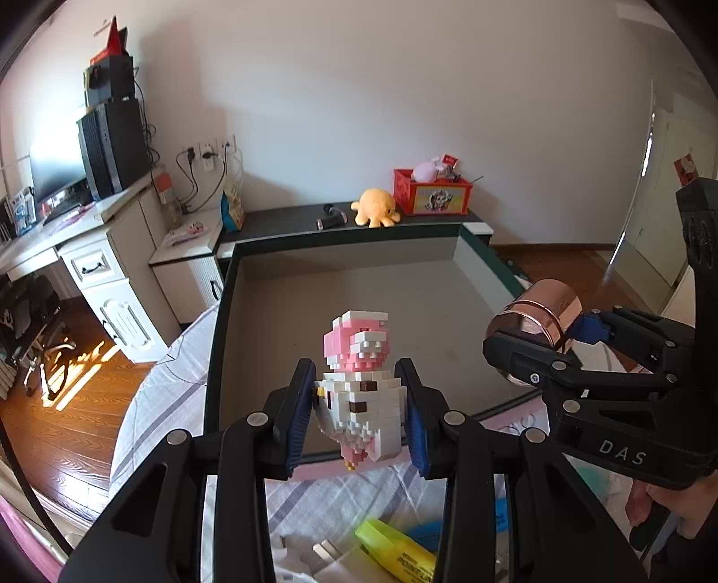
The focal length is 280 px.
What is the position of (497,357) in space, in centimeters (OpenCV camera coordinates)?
(7.6, 3.2, 12.8)

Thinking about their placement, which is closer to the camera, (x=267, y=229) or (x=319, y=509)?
(x=319, y=509)

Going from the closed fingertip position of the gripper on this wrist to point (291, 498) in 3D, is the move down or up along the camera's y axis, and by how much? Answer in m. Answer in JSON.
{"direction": "down", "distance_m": 0.110}

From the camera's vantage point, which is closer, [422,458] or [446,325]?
[422,458]

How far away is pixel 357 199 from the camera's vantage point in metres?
1.328

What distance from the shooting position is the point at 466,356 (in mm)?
246

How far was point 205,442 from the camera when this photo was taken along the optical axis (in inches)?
2.61

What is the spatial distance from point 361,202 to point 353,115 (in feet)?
1.403

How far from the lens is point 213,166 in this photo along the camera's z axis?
1.036 m

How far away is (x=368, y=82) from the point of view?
95.5 cm

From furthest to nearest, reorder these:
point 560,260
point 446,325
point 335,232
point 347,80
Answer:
point 560,260
point 347,80
point 335,232
point 446,325

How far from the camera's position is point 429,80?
977 mm

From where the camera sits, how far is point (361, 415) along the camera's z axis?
0.266 ft

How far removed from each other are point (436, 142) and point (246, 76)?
0.959m

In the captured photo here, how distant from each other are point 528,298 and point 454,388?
0.383ft

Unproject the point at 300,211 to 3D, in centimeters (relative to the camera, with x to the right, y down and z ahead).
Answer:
(-24.0, -38.8, 122.9)

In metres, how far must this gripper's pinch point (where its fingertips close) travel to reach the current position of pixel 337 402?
0.046

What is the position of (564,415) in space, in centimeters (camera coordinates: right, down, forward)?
(7.3, 4.1, 6.7)

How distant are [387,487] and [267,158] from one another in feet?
4.184

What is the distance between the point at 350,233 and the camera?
0.317 meters

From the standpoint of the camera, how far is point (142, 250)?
2.740 ft

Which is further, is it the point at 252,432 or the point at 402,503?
the point at 402,503

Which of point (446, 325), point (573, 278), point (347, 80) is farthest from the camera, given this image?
point (573, 278)

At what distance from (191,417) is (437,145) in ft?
4.738

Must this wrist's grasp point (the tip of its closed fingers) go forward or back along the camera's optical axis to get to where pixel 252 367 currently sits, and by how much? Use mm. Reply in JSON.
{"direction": "forward", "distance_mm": 100}

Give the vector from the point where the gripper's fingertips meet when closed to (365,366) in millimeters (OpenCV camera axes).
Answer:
(5, -10, -35)

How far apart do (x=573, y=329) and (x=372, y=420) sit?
0.429 ft
